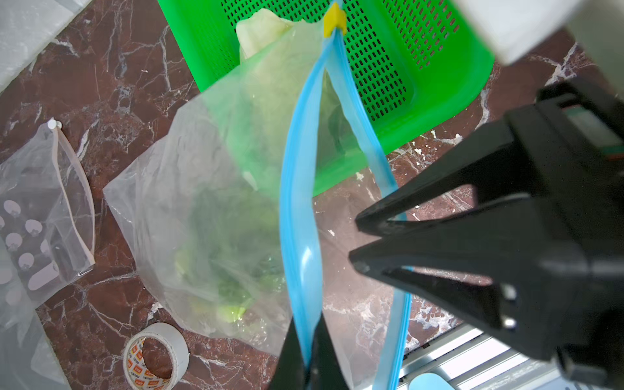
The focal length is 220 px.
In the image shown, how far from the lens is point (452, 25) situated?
21.3 centimetres

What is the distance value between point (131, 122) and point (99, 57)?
0.12 meters

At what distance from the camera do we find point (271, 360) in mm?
321

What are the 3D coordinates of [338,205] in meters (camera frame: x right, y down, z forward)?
(0.039, 0.015, 0.308)

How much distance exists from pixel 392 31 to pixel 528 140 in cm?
27.8

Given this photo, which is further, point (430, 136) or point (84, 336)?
point (84, 336)

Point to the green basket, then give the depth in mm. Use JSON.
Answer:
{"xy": [439, 84], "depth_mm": 242}

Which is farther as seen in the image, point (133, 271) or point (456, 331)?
point (133, 271)

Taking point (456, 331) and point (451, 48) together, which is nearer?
point (451, 48)

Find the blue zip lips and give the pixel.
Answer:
(296, 168)

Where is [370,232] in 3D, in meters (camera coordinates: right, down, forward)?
(0.036, 0.022, 0.133)

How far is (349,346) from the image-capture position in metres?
0.30

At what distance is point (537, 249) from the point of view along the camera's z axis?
56 mm

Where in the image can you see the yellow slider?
[335, 16]

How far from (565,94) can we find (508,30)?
6.4 cm

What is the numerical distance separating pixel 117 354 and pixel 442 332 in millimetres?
506

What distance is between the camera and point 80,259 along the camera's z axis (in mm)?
348

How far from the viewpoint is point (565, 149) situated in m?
0.07

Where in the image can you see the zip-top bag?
(189,189)

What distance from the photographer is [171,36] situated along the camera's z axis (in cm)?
34.9

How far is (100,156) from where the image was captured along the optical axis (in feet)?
1.21
